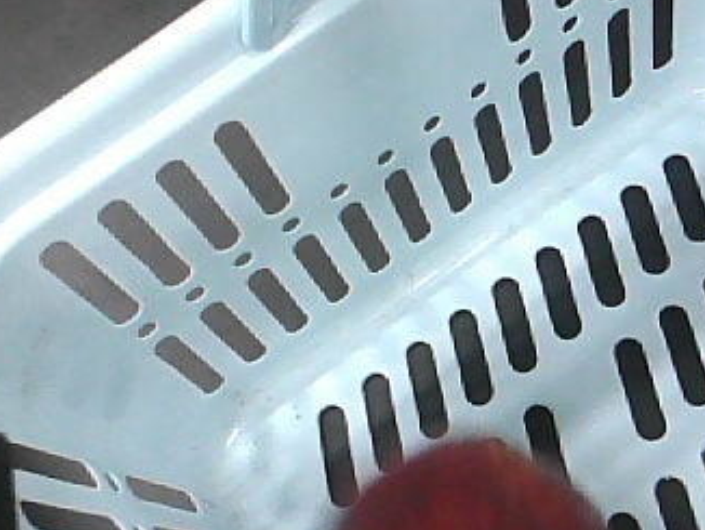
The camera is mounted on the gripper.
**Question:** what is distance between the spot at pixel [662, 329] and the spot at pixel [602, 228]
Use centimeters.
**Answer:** roughly 3.9cm

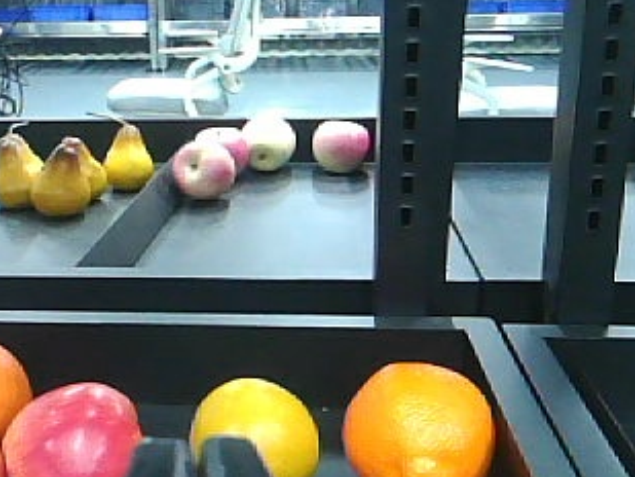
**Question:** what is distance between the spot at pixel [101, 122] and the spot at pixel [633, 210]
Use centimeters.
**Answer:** roughly 73.9cm

